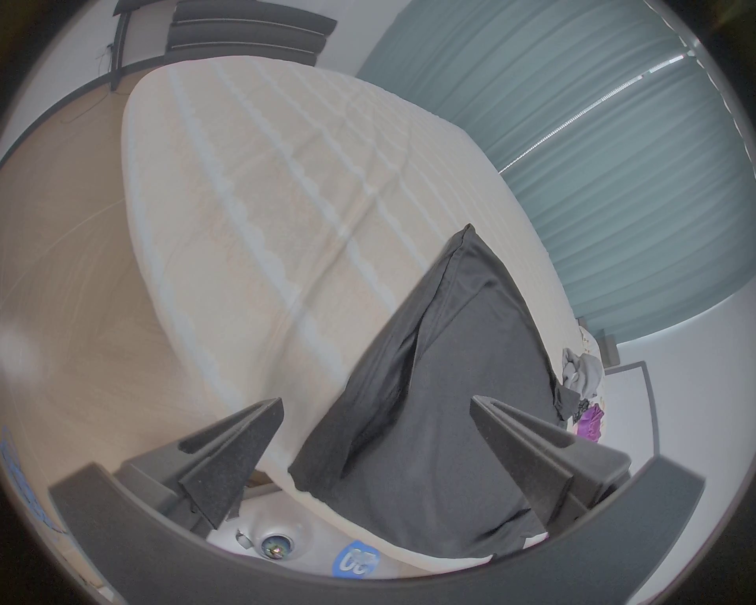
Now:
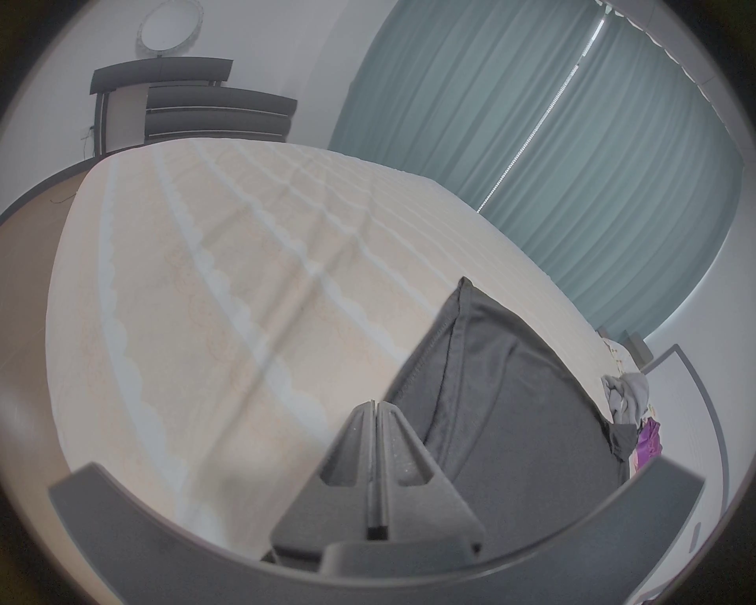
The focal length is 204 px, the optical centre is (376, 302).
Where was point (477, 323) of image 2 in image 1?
[470, 257]
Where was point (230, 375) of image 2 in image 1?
[326, 242]
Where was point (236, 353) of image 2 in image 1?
[328, 231]
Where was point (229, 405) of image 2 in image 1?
[326, 258]
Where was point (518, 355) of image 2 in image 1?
[495, 290]
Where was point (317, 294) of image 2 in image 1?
[373, 207]
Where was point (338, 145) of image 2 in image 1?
[371, 72]
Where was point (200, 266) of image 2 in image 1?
[295, 172]
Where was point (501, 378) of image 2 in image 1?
[479, 296]
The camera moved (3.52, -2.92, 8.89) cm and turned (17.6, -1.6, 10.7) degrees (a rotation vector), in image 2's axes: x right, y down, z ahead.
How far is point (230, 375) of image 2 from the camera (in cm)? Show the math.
In image 1: (326, 242)
Lens distortion: too large to triangulate
Estimated depth: about 9.2 cm
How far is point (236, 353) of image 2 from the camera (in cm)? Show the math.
In image 1: (328, 231)
Lens distortion: too large to triangulate
Estimated depth: about 10.1 cm
